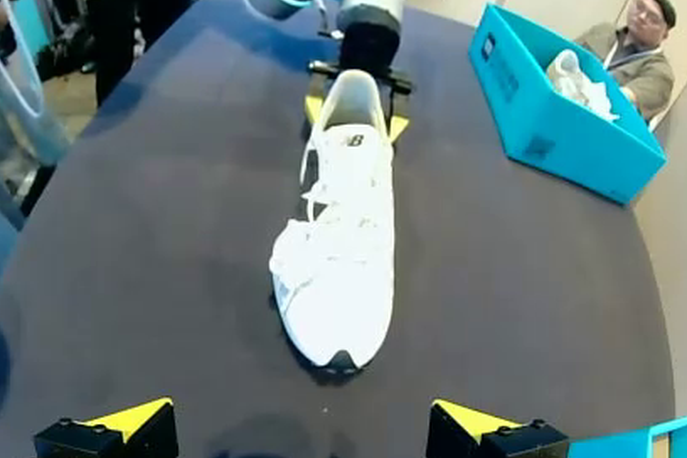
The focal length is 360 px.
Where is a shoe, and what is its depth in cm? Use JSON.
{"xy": [330, 263], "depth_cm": 27.4}
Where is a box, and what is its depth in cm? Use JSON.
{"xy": [551, 133], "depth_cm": 39.0}
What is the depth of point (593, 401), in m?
0.301
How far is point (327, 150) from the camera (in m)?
0.304
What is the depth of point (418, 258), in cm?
36.6
